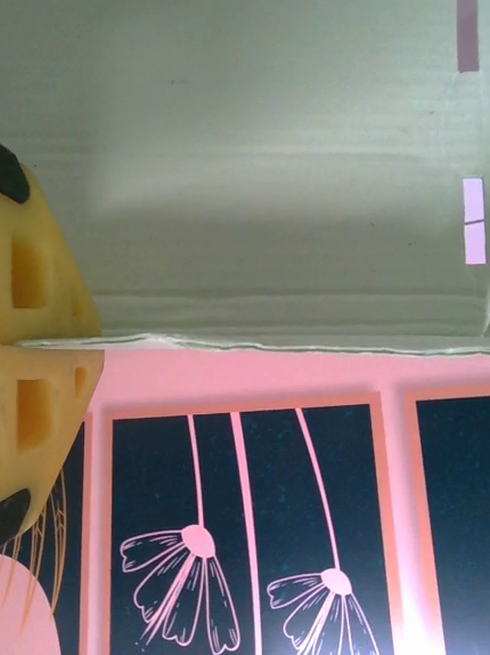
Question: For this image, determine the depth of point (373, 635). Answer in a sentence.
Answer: The depth of point (373, 635) is 40.5 cm.

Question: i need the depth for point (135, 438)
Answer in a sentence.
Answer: Measured from the camera, point (135, 438) is 53.4 cm away.

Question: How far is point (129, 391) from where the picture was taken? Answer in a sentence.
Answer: The estimated depth of point (129, 391) from the camera is 54.6 cm.

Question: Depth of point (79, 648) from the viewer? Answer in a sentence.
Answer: The depth of point (79, 648) is 51.2 cm.

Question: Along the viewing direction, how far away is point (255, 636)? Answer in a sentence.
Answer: The z-distance from the camera to point (255, 636) is 44.3 cm.

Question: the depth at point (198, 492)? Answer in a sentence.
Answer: Relative to the camera, point (198, 492) sits at a depth of 49.2 cm.

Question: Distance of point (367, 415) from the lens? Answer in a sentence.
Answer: In this image, the depth of point (367, 415) is roughly 44.0 cm.

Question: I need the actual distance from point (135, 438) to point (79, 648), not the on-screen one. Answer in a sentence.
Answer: In the real scene, point (135, 438) and point (79, 648) are separated by 24.8 cm, point to point.

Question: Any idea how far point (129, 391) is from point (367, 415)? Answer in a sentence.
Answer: Measured point to point, point (129, 391) and point (367, 415) are 28.2 cm apart.

